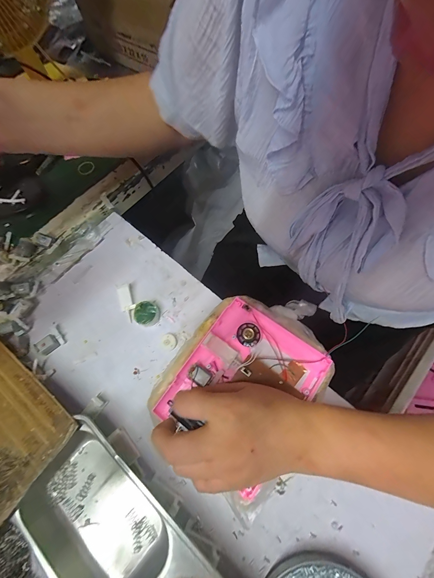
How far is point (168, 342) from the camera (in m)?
0.340
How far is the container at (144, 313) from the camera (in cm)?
35.2
